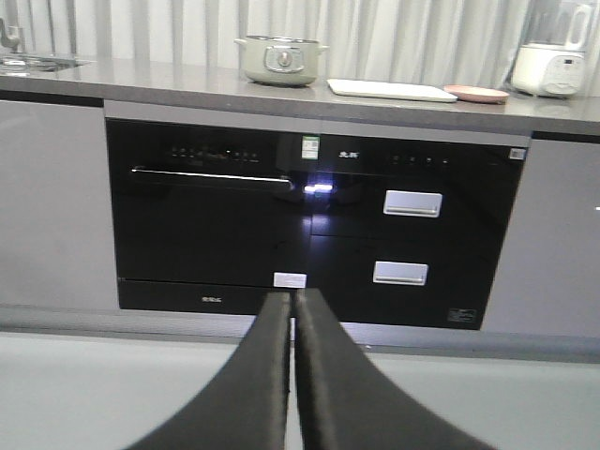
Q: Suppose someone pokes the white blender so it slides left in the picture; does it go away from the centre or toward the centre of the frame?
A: toward the centre
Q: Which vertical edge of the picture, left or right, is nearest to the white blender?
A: right
